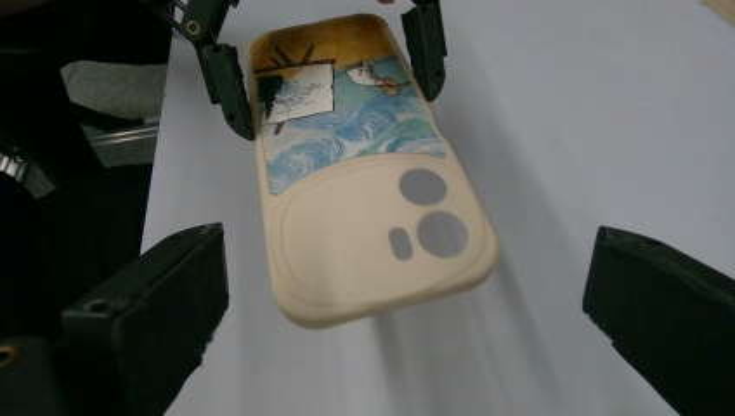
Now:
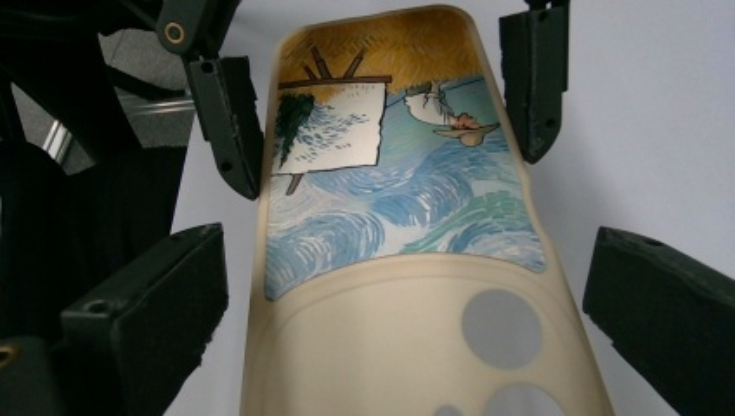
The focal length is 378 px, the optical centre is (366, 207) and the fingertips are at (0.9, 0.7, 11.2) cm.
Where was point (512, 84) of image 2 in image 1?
[414, 55]
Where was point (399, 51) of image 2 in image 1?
[338, 43]
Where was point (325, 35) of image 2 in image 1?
[282, 37]
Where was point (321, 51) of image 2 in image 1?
[282, 47]
